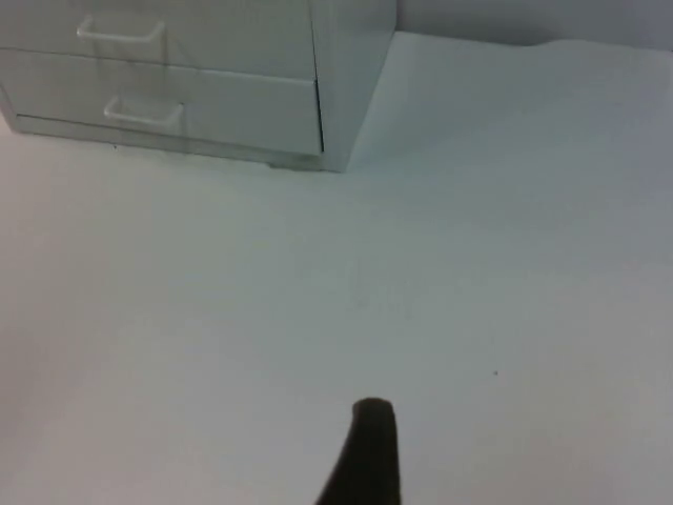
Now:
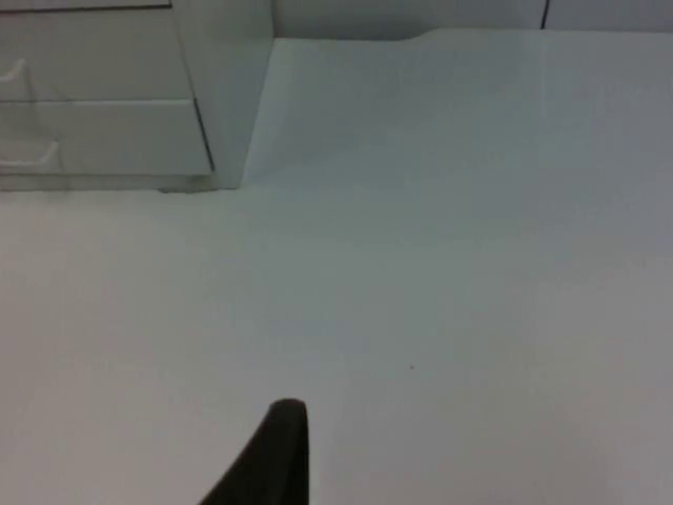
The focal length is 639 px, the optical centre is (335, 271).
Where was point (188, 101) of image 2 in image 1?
[310, 82]
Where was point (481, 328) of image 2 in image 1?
[569, 344]
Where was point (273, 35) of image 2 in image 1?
[395, 28]
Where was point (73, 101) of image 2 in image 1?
[203, 69]
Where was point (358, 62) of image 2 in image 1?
[477, 63]
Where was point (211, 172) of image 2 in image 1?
[321, 153]
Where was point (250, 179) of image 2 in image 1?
[355, 165]
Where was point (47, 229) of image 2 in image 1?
[161, 187]
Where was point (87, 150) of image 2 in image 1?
[208, 118]
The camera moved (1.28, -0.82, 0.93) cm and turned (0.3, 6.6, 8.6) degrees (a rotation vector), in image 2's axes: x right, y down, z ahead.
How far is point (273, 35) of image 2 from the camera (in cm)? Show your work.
Same point in image 1: (395, 28)
Lens distortion: small
With the camera's turn undone = (395, 28) rotated by (-0.3, -6.6, -8.6) degrees = (285, 31)
Shift in x = 285 - 273 = 12 px
Pixels from centre = 285 - 335 = -50 px
Depth = (focal length * move right - pixels from centre * move ahead) / shift = (639 * 1.28 - (-50) * 0.93) / 12 = (817.92 - (-46.5)) / 12 = 864.42 / 12 = 72.0 cm
